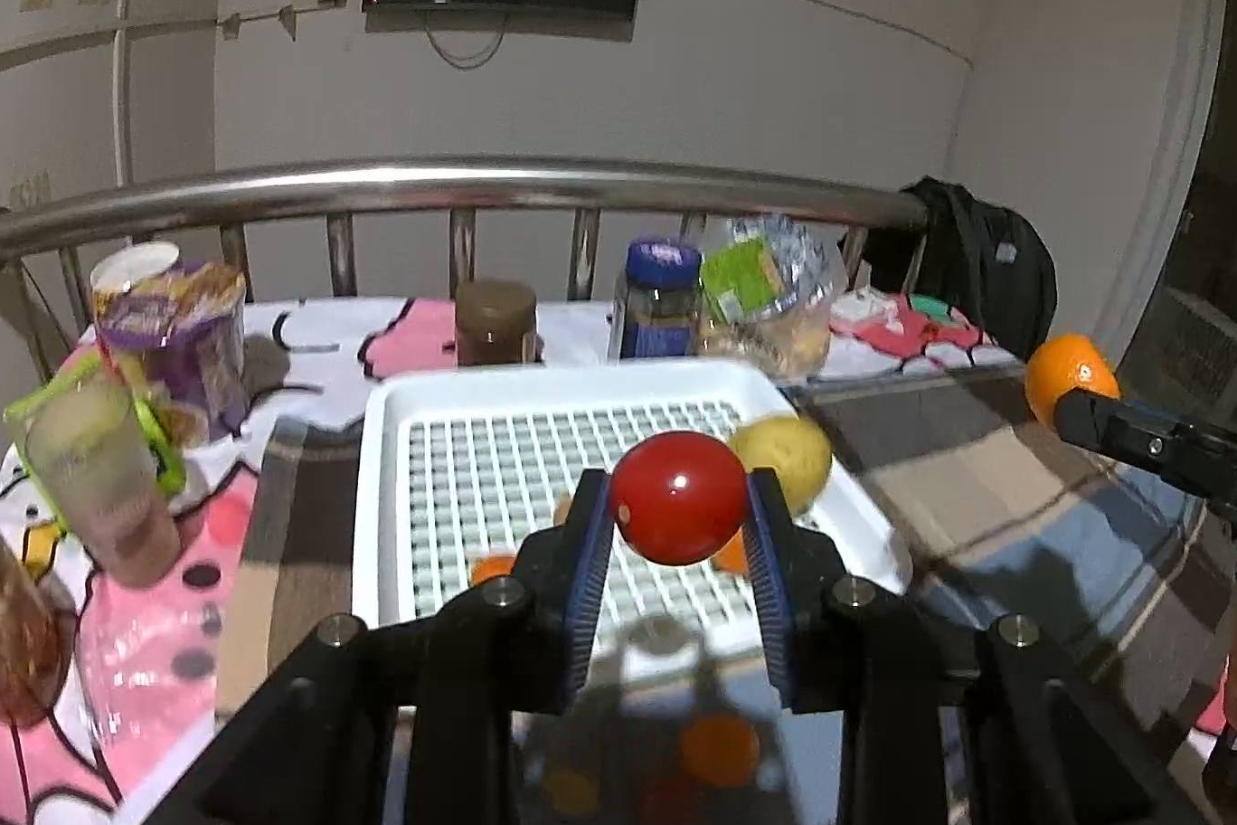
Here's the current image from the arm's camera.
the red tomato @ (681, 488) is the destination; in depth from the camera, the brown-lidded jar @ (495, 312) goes closer
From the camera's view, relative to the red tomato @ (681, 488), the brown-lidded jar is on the left.
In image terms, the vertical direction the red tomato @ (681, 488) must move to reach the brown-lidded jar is up.
